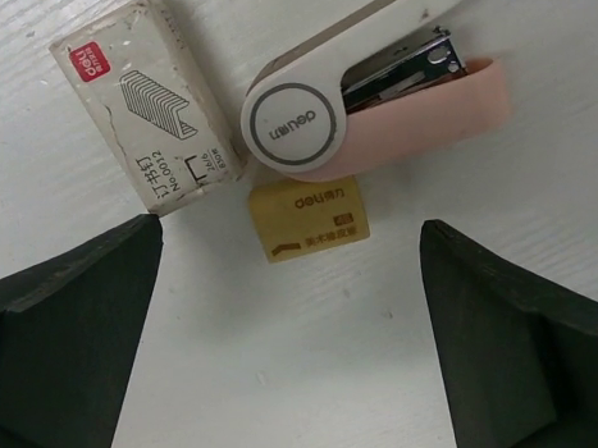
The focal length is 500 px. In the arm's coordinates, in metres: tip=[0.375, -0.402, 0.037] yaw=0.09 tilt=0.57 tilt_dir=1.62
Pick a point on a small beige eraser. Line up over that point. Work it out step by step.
Small beige eraser: at (309, 218)
Spot straight below the gripper: (287, 227)
Offset right in the image ≈ 0.006 m
Offset up in the image ≈ 0.003 m
Image right, in the arm's axes = (cos(yaw), sin(yaw)) = (cos(0.09), sin(0.09)) = (0.996, 0.090)
Image up, in the arm's axes = (-sin(yaw), cos(yaw)) = (-0.090, 0.996)
Move = offset right × image right + offset up × image up = 0.006 × (0.996, 0.090) + 0.003 × (-0.090, 0.996) = (0.006, 0.004) m
New position = tip + move = (0.375, -0.402) + (0.006, 0.004) = (0.381, -0.398) m
Distance to move = √(0.006² + 0.004²) = 0.007 m
Already lined up (within 0.02 m)? 0.007 < 0.02, so yes
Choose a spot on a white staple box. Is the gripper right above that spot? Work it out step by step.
White staple box: at (145, 99)
Spot straight below the gripper: (287, 227)
Offset right in the image ≈ -0.038 m
Offset up in the image ≈ 0.040 m
Image right, in the arm's axes = (cos(yaw), sin(yaw)) = (cos(0.09), sin(0.09)) = (0.996, 0.090)
Image up, in the arm's axes = (-sin(yaw), cos(yaw)) = (-0.090, 0.996)
Move = offset right × image right + offset up × image up = -0.038 × (0.996, 0.090) + 0.040 × (-0.090, 0.996) = (-0.041, 0.036) m
New position = tip + move = (0.375, -0.402) + (-0.041, 0.036) = (0.334, -0.366) m
Distance to move = √((-0.041)² + 0.036²) = 0.055 m
Lined up (within 0.02 m)? 0.055 ≥ 0.02, so no
